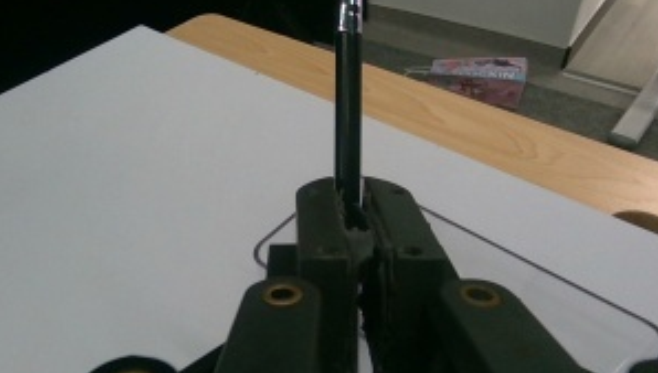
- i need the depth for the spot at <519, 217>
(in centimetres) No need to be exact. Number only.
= 32
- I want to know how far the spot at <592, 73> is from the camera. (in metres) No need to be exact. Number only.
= 1.59
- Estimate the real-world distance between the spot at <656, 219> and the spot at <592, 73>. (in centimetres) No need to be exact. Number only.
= 144
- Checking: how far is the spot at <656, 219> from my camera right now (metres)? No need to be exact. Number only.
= 0.34
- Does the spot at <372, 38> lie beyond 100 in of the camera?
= No.
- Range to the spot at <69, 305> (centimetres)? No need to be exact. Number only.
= 29
